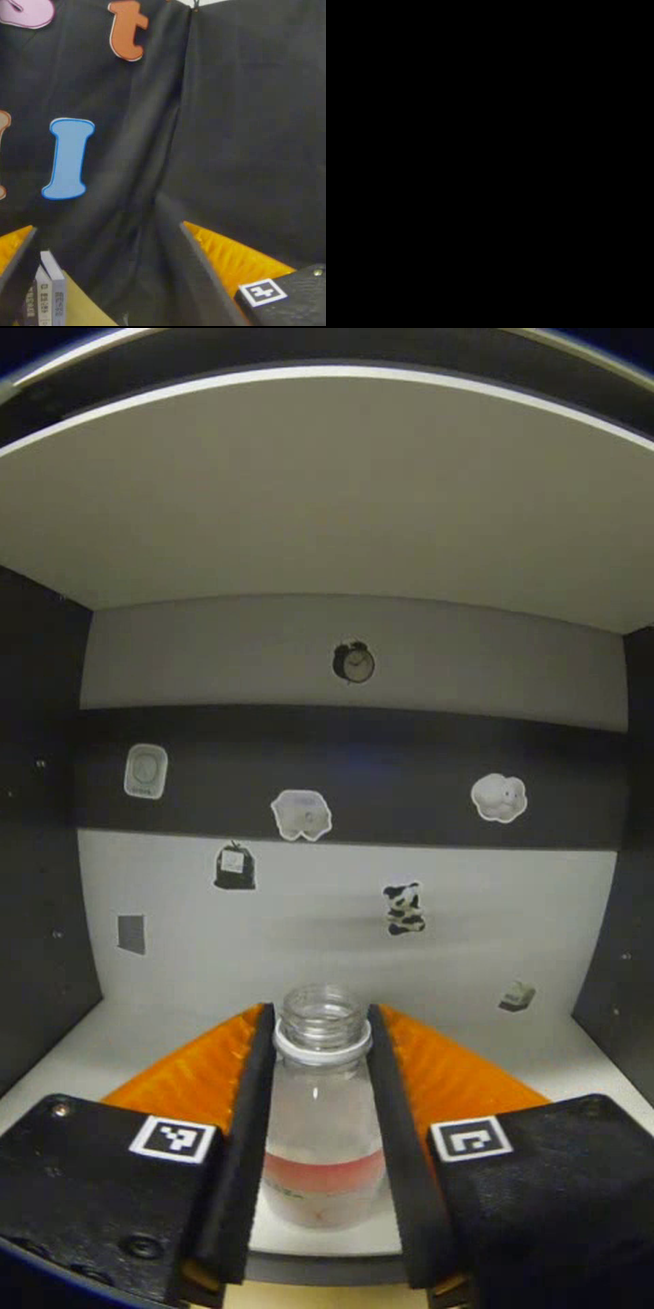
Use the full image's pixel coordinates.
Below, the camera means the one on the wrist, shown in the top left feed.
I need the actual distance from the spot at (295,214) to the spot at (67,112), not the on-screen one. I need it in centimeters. 86.3 cm
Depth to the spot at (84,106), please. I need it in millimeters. 856 mm
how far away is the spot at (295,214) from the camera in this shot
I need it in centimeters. 83.1 cm
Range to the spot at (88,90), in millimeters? 855 mm
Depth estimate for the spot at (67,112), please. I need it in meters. 0.820 m
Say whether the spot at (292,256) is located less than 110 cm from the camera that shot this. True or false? true
